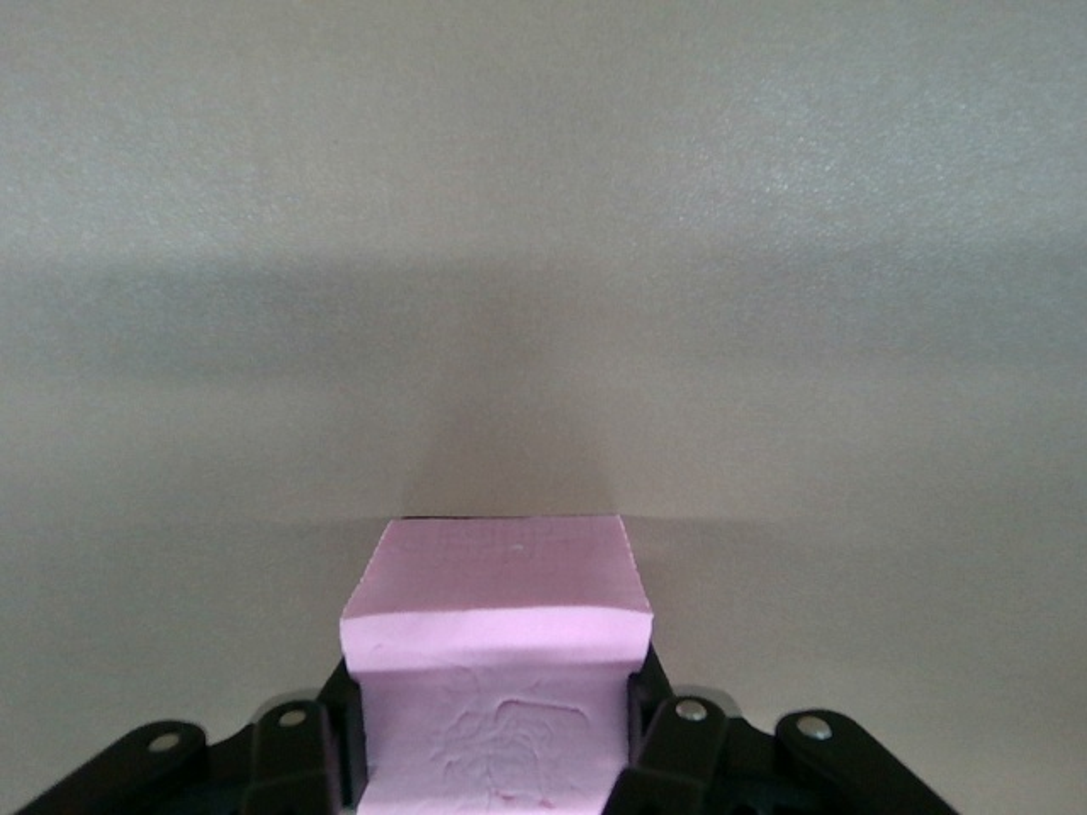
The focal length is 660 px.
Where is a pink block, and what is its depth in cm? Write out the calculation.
Pixel: (496, 632)
Edge pixels: (349, 666), (639, 664)
Span in the image = sqrt((639 - 349)^2 + (666 - 664)^2) = 290 px
Real span ≈ 5.7 cm
Depth = focal length * real span / span in the image = 660 * 5.7 / 290 = 13.0 cm
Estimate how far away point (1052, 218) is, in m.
0.160
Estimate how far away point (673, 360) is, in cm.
17.1
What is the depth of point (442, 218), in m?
0.165
